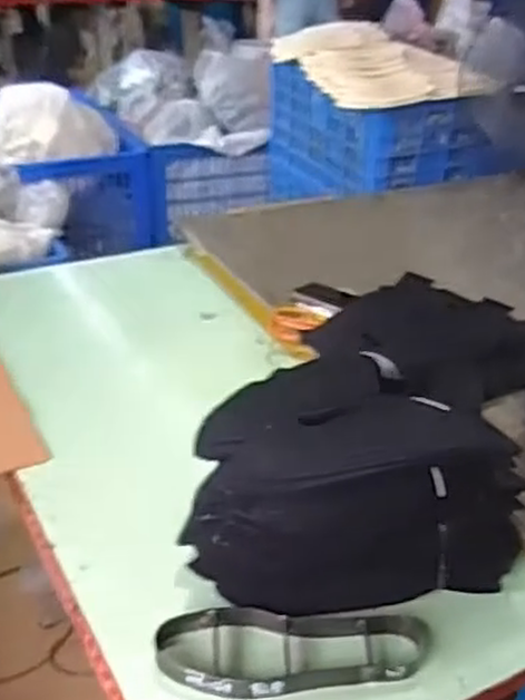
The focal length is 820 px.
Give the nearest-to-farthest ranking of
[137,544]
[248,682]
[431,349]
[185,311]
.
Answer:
[248,682] → [137,544] → [431,349] → [185,311]

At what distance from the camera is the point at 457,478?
0.87 m

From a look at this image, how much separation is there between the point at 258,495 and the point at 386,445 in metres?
0.14

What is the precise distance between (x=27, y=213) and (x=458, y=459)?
2.03 m

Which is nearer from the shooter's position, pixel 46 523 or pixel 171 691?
pixel 171 691

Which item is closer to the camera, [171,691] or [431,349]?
[171,691]

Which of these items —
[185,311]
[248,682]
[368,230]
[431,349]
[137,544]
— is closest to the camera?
[248,682]

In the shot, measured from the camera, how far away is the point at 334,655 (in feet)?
2.77

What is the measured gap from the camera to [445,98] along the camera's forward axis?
215.6 cm

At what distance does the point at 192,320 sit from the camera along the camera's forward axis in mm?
1484

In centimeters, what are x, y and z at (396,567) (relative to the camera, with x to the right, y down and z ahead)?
(15.0, 24.4, 89.0)

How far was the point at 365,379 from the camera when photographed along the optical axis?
36.02 inches

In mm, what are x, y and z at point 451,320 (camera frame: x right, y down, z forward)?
(325, -50, 1404)

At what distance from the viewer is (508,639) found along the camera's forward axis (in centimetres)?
90.3

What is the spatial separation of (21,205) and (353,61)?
1.05 meters

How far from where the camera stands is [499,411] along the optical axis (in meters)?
1.19

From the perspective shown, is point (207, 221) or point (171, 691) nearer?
point (171, 691)

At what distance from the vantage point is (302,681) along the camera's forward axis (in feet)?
2.65

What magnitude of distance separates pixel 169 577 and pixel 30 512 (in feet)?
0.75

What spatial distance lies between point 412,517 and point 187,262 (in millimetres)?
881

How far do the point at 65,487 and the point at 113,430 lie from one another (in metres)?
0.13

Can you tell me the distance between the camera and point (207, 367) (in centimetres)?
137.5

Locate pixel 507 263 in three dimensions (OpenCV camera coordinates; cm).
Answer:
(50.7, -17.6, 170.1)
